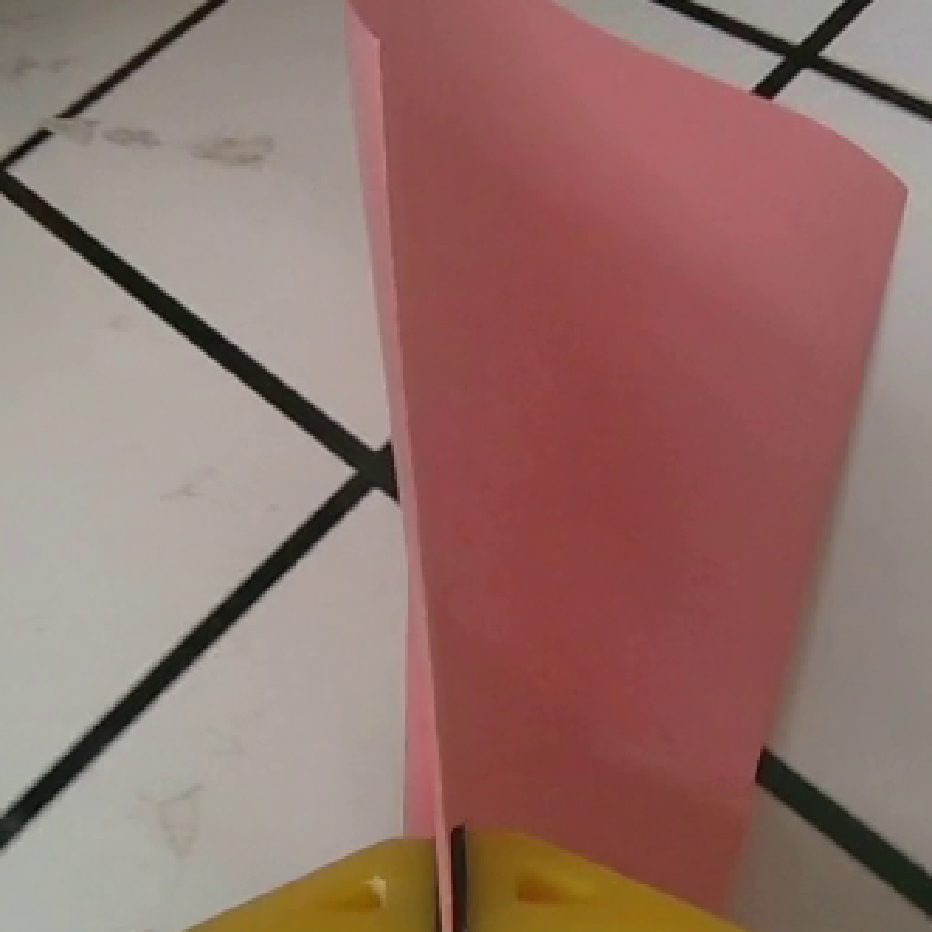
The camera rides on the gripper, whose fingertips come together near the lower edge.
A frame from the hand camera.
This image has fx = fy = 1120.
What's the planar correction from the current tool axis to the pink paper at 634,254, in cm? It's 2.5 centimeters right and 3.4 centimeters up in the gripper's frame.
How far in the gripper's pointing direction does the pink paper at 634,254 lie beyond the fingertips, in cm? Estimated 8.2 centimeters.
